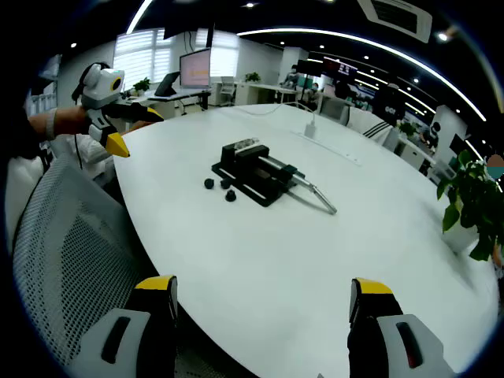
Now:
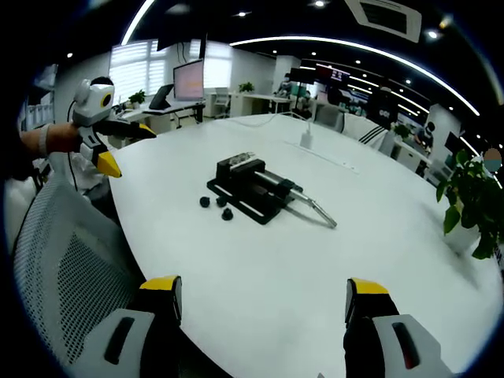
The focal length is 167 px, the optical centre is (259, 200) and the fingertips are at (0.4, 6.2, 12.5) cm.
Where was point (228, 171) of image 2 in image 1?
[233, 155]
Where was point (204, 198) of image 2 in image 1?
[209, 180]
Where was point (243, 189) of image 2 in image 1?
[247, 173]
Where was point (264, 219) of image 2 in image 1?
[267, 201]
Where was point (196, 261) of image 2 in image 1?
[198, 243]
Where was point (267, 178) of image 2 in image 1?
[270, 163]
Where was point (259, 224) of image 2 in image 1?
[261, 206]
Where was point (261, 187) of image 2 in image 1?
[265, 171]
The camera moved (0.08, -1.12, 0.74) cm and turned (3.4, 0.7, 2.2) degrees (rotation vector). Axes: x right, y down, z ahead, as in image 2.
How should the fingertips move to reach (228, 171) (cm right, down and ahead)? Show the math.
Match in image 1: (233, 155)
Lens distortion: small
Corrected for the turn = (233, 155) rotated by (-3.4, -0.7, -2.2) degrees = (230, 166)
Disparity in y = 166 − 171 = -5 px, too small to triangulate
Estimated depth ≈ 31.1 cm
Right of the camera ≈ -5.9 cm
Down from the camera ≈ -5.6 cm
From the fingertips = (right, down, depth) − fingertips = (-5.9, -5.6, 31.1) − (0.4, 6.2, 12.5) = (-6.3, -11.8, 18.6) cm
If I closed now, would that point be between the fingertips? no
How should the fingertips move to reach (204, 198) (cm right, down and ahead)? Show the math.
Match in image 1: (209, 180)
Lens distortion: small
Corrected for the turn = (209, 180) rotated by (-3.4, -0.7, -2.2) degrees = (206, 192)
Disparity in y = 192 − 198 = -6 px, too small to triangulate
Estimated depth ≈ 27.4 cm
Right of the camera ≈ -9.4 cm
Down from the camera ≈ -0.4 cm
From the fingertips = (right, down, depth) − fingertips = (-9.4, -0.4, 27.4) − (0.4, 6.2, 12.5) = (-9.8, -6.6, 14.9) cm
If I closed now, would that point be between the fingertips? no
